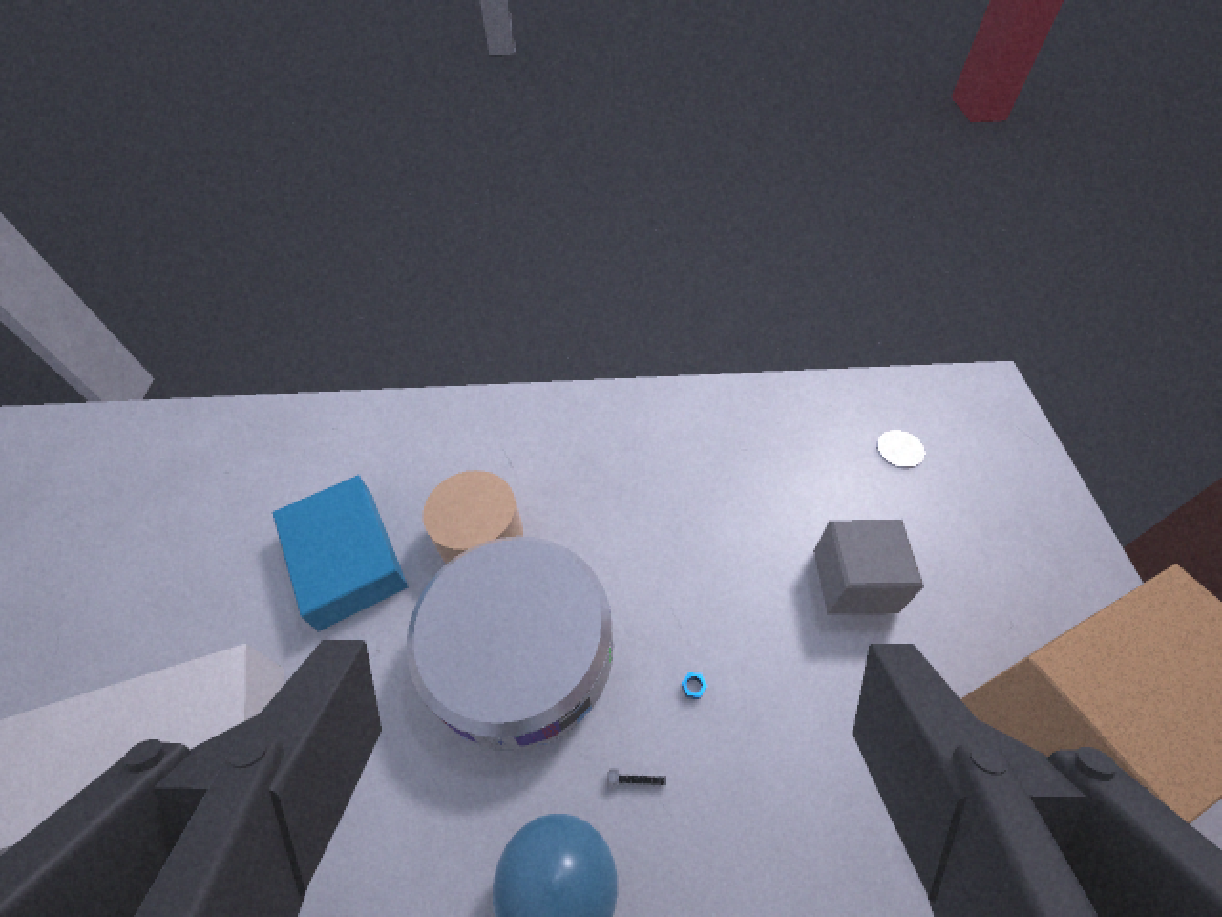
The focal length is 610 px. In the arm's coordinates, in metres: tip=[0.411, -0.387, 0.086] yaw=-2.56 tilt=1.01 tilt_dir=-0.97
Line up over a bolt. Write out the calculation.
Bolt: at (634, 778)
Going straight down, the gripper lands at: (624, 796)
Gap right in the picture ~ 0.005 m
Gap up in the picture ~ 0.005 m
Picture right, in the arm's axes = (cos(yaw), sin(yaw)) = (cos(-2.56), sin(-2.56)) = (-0.836, -0.549)
Picture up, in the arm's axes = (-sin(yaw), cos(yaw)) = (0.549, -0.836)
Move = gap right * picture right + gap up * picture up = 0.005 * (-0.836, -0.549) + 0.005 * (0.549, -0.836) = (-0.001, -0.007) m
Goal = tip + move = (0.411, -0.387) + (-0.001, -0.007) = (0.410, -0.394) m
Distance to move = sqrt((-0.001)**2 + (-0.007)**2) = 0.007 m
Lined up before moving (within 0.02 m)? 0.007 < 0.02, so yes
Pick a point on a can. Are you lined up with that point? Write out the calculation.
Can: at (512, 642)
Going straight down, the gripper lands at: (624, 796)
Gap right in the picture ~ -0.044 m
Gap up in the picture ~ 0.049 m
Picture right, in the arm's axes = (cos(yaw), sin(yaw)) = (cos(-2.56), sin(-2.56)) = (-0.836, -0.549)
Picture up, in the arm's axes = (-sin(yaw), cos(yaw)) = (0.549, -0.836)
Move = gap right * picture right + gap up * picture up = -0.044 * (-0.836, -0.549) + 0.049 * (0.549, -0.836) = (0.064, -0.017) m
Goal = tip + move = (0.411, -0.387) + (0.064, -0.017) = (0.475, -0.404) m
Distance to move = sqrt(0.064**2 + (-0.017)**2) = 0.066 m
Lined up (within 0.02 m)? 0.066 >= 0.02, so no
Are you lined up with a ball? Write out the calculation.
Ball: at (556, 872)
Going straight down, the gripper lands at: (624, 796)
Gap right in the picture ~ -0.021 m
Gap up in the picture ~ -0.027 m
Picture right, in the arm's axes = (cos(yaw), sin(yaw)) = (cos(-2.56), sin(-2.56)) = (-0.836, -0.549)
Picture up, in the arm's axes = (-sin(yaw), cos(yaw)) = (0.549, -0.836)
Move = gap right * picture right + gap up * picture up = -0.021 * (-0.836, -0.549) + (-0.027) * (0.549, -0.836) = (0.003, 0.034) m
Goal = tip + move = (0.411, -0.387) + (0.003, 0.034) = (0.414, -0.353) m
Distance to move = sqrt(0.003**2 + 0.034**2) = 0.034 m
Lined up (within 0.02 m)? 0.034 >= 0.02, so no
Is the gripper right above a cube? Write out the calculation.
Cube: at (867, 566)
Going straight down, the gripper lands at: (624, 796)
Gap right in the picture ~ 0.105 m
Gap up in the picture ~ 0.084 m
Picture right, in the arm's axes = (cos(yaw), sin(yaw)) = (cos(-2.56), sin(-2.56)) = (-0.836, -0.549)
Picture up, in the arm's axes = (-sin(yaw), cos(yaw)) = (0.549, -0.836)
Move = gap right * picture right + gap up * picture up = 0.105 * (-0.836, -0.549) + 0.084 * (0.549, -0.836) = (-0.042, -0.128) m
Goal = tip + move = (0.411, -0.387) + (-0.042, -0.128) = (0.369, -0.515) m
Distance to move = sqrt((-0.042)**2 + (-0.128)**2) = 0.135 m
Lined up (within 0.02 m)? 0.135 >= 0.02, so no
